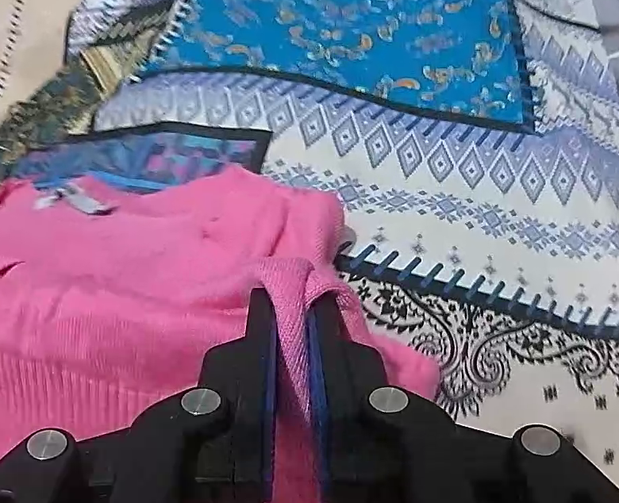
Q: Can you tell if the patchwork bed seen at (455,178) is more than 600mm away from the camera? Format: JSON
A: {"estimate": false}
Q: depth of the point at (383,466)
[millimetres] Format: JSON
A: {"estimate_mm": 72}
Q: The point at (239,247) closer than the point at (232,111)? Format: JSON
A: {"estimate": true}
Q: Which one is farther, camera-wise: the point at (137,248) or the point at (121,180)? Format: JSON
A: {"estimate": "point at (121,180)"}
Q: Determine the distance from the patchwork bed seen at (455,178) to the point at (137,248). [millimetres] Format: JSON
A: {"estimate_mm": 160}
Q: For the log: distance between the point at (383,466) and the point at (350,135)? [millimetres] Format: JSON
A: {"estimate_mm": 202}
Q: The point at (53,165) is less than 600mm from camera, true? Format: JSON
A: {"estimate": true}
